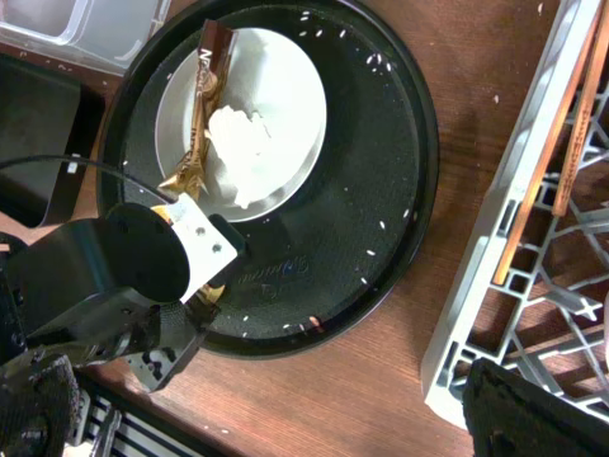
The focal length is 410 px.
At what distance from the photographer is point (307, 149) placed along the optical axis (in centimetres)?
38.8

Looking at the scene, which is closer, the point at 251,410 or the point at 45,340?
the point at 45,340

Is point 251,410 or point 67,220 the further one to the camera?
point 67,220

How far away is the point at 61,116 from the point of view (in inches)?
19.63

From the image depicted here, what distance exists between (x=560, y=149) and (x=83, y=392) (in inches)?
20.44

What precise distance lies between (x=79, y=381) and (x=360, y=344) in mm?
335

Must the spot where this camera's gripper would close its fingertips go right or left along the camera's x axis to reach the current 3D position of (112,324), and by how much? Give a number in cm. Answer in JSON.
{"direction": "left", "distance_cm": 8.5}

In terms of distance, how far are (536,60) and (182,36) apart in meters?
0.339

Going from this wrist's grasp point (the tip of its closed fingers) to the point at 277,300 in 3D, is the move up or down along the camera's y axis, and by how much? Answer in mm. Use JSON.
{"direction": "down", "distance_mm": 34}

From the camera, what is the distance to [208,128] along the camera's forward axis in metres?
0.396

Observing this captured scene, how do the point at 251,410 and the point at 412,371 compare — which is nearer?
the point at 412,371

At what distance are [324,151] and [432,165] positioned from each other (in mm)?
97

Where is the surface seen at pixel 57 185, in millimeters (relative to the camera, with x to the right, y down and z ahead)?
(-288, -50, 456)

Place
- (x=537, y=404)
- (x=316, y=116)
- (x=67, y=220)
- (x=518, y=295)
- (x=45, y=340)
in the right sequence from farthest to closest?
(x=67, y=220) > (x=316, y=116) > (x=518, y=295) > (x=45, y=340) > (x=537, y=404)

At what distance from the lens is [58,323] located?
172 mm

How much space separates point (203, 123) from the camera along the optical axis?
394 millimetres

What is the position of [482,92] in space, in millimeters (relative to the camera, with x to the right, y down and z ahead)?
(146, -112, 351)

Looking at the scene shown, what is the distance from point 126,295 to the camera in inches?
6.98

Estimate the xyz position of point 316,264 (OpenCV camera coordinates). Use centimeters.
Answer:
(1.0, 3.4, 38.6)

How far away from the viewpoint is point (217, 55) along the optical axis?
0.380 meters

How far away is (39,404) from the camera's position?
0.252 feet

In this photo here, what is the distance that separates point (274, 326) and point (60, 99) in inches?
15.73

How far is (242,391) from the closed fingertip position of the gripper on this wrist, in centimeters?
34.6

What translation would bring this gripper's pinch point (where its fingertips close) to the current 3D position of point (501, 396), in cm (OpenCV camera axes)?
(4.7, -0.2, -1.0)

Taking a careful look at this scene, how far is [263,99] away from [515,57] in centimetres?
22.0

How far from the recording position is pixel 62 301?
16.5 centimetres

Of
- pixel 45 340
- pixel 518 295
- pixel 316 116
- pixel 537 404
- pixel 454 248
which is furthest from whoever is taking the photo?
pixel 316 116
